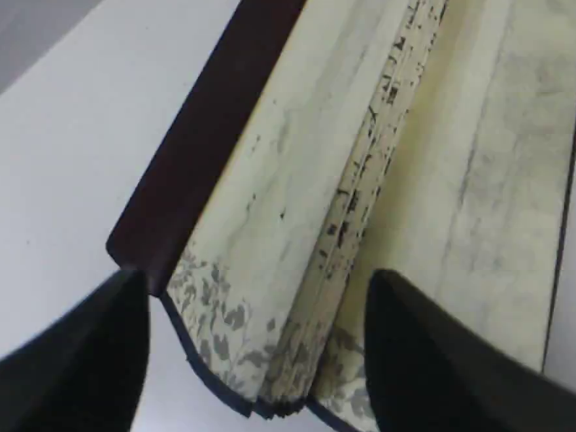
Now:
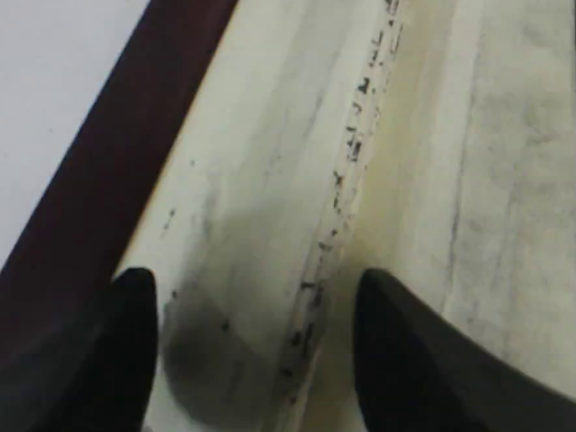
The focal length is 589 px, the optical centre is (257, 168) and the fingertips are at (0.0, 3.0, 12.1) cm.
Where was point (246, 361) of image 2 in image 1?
[293, 241]
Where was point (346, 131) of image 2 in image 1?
[381, 77]
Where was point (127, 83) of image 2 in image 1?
[230, 41]
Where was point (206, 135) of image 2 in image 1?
[286, 81]
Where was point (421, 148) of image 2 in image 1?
[452, 96]
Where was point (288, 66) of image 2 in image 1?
[346, 28]
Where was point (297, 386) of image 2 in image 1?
[332, 267]
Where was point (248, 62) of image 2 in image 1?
[315, 23]
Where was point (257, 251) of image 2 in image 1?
[305, 163]
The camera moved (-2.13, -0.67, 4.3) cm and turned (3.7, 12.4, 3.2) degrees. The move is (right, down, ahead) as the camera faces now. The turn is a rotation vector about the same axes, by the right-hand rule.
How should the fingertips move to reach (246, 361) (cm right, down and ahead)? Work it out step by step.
Match in image 1: (293, 241)
Lens distortion: small
Without the rotation = (293, 241) rotated by (-3.7, -12.4, -3.2) degrees = (170, 282)
Shift in y = 282 − 361 = -79 px
Pixels from centre = 282 − 168 = 114 px
Depth = (focal length × move down − pixels from centre × move ahead) / shift = (589 × (-0.67) − 114 × 4.3) / (-79) = (-394.63 − 490.2) / (-79) = -884.83 / (-79) = 11.2 cm
Right of the camera = (x − centre x) × depth / focal length = (246 − 257) × 11.2 / 589 = -0.2 cm
Down from the camera = (y − centre y) × depth / focal length = (361 − 168) × 11.2 / 589 = 3.7 cm
From the fingertips = (right, down, depth) − fingertips = (-0.2, 3.7, 11.2) − (0.0, 3.0, 12.1) = (-0.2, 0.7, -0.9) cm
Would the fingertips close on that exact spot? yes
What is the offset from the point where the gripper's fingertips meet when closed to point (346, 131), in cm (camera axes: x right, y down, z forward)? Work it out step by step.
Match in image 1: (381, 77)
Lens distortion: small
Without the rotation = (381, 77) rotated by (-3.7, -12.4, -3.2) degrees = (247, 114)
Shift in x = 247 − 346 = -99 px
Pixels from centre = 247 − 257 = -10 px
Depth = (focal length × move right − pixels from centre × move ahead) / shift = (589 × (-2.13) − (-10) × 4.3) / (-99) = (-1254.57 − (-43)) / (-99) = -1211.57 / (-99) = 12.2 cm
Right of the camera = (x − centre x) × depth / focal length = (346 − 257) × 12.2 / 589 = 1.8 cm
Down from the camera = (y − centre y) × depth / focal length = (131 − 168) × 12.2 / 589 = -0.8 cm
From the fingertips = (right, down, depth) − fingertips = (1.8, -0.8, 12.2) − (0.0, 3.0, 12.1) = (1.8, -3.8, 0.1) cm
Would the fingertips close on that exact spot? no
